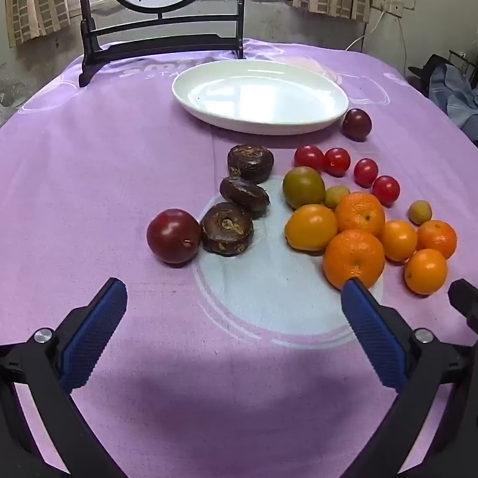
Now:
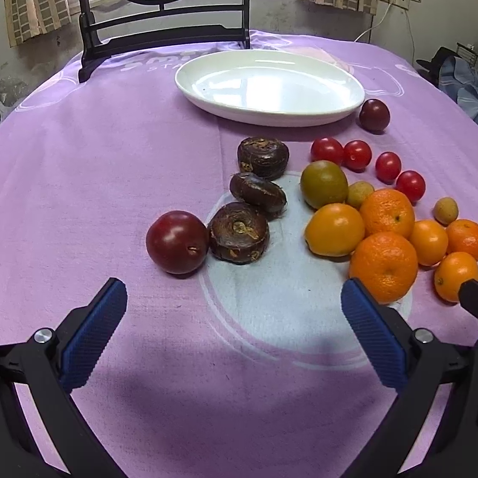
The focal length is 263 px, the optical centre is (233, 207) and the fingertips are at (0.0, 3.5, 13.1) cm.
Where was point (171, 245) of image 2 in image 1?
[169, 238]
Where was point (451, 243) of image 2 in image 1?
[421, 241]
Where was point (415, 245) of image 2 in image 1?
[383, 242]
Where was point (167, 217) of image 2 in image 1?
[165, 214]
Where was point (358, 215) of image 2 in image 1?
[332, 215]
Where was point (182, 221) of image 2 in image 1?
[178, 217]
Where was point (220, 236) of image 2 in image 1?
[211, 231]
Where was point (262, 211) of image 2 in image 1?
[247, 210]
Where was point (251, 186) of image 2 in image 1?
[238, 189]
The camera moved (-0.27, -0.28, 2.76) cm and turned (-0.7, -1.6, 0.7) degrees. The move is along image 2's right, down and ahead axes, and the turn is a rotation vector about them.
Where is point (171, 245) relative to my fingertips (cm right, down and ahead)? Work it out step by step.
In image 1: (169, 238)
Lens distortion: small
Without the rotation = (169, 238) rotated by (0.7, 1.6, -0.7) degrees = (177, 235)
Shift in y = 235 - 245 = -10 px
Pixels from centre = 235 - 207 = 28 px
Depth = (focal length * move down - pixels from centre * move ahead) / shift = (263 * (-0.28) - 28 * 2.76) / (-10) = (-73.64 - 77.28) / (-10) = -150.92 / (-10) = 15.1 cm
Right of the camera = (x - centre x) * depth / focal length = (171 - 233) * 15.1 / 263 = -3.6 cm
Down from the camera = (y - centre y) * depth / focal length = (245 - 207) * 15.1 / 263 = 2.2 cm
Offset = (right, down, depth) - fingertips = (-3.6, 2.2, 15.1) - (0.0, 3.5, 13.1) = (-3.6, -1.3, 2.0) cm
Between the fingers? no
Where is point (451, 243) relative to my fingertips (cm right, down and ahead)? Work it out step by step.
In image 1: (421, 241)
Lens distortion: too large to triangulate
Depth: about 15.5 cm
Right of the camera: about 17.6 cm
Down from the camera: about 2.9 cm
Offset = (right, down, depth) - fingertips = (17.6, 2.9, 15.5) - (0.0, 3.5, 13.1) = (17.6, -0.6, 2.4) cm
Between the fingers? no
